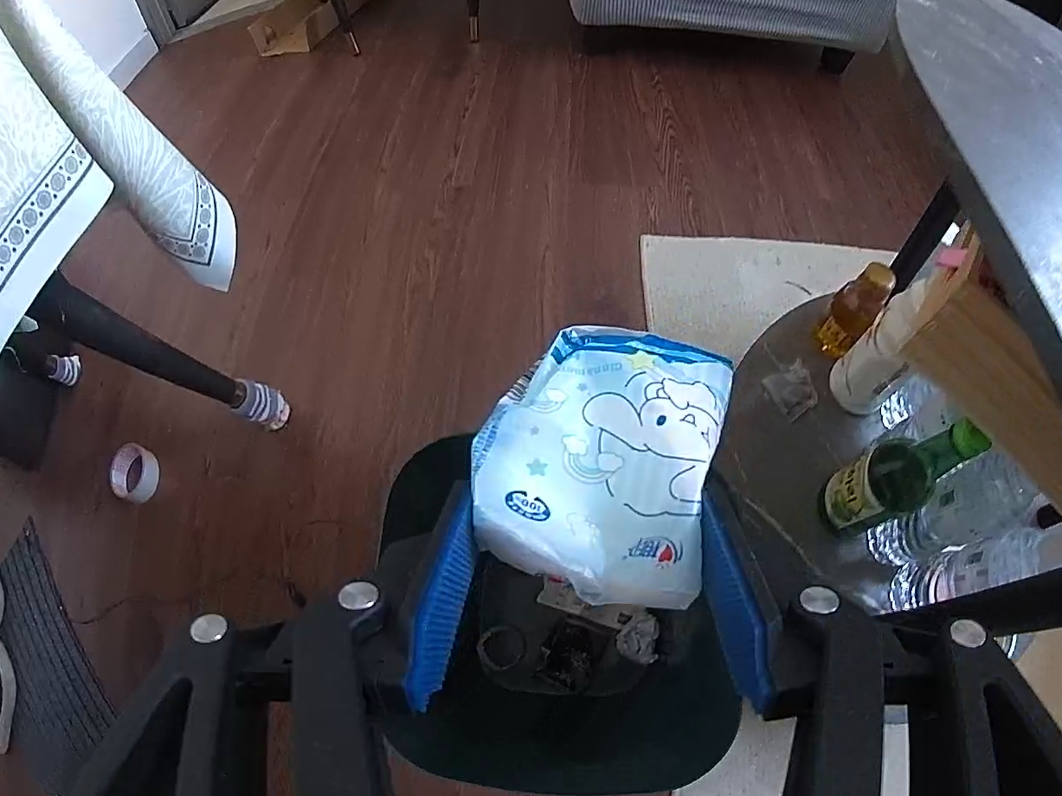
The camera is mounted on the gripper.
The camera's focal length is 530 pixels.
To correct an aim that landed on the cartoon elephant when the tape roll was the target, which way in the image should it move, right or left? Format: JSON
=> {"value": "left"}
To increase the gap between the tape roll and the cartoon elephant by moving only the tape roll, do I sweep it left or right in the image? Format: JSON
=> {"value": "left"}
If this photo were converted to a disparity image with closer points shown lighter, which would be darker, the tape roll or the cartoon elephant? Format: JSON
=> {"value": "the tape roll"}
If someone said the cartoon elephant is farther from the camera than the tape roll, would they be right or wrong? Format: JSON
=> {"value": "wrong"}
